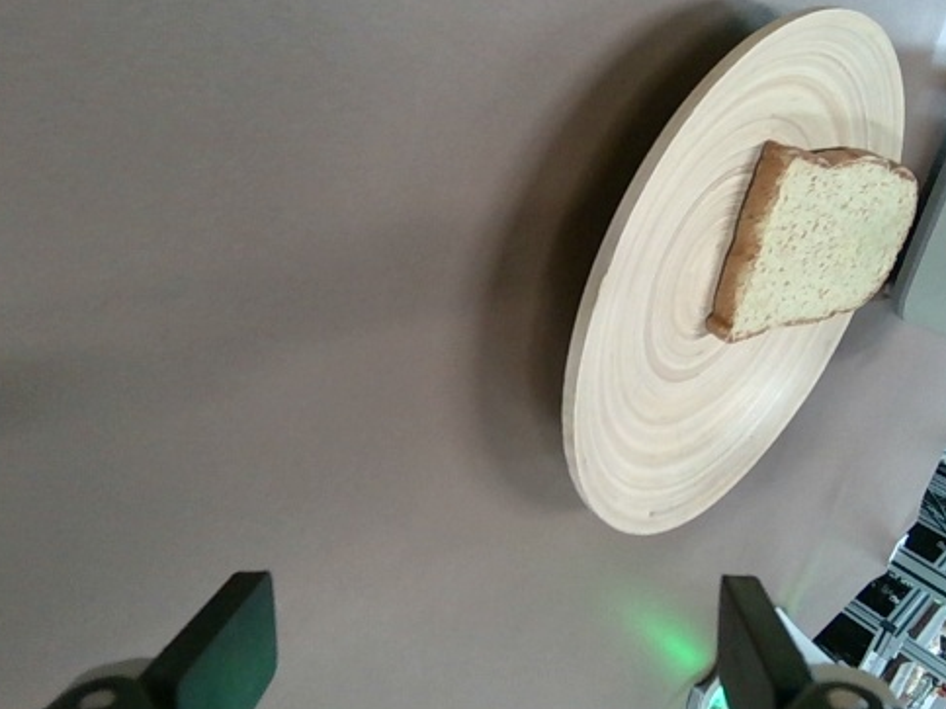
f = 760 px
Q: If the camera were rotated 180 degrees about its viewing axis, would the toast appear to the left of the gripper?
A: Yes
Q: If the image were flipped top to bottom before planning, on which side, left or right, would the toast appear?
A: Right
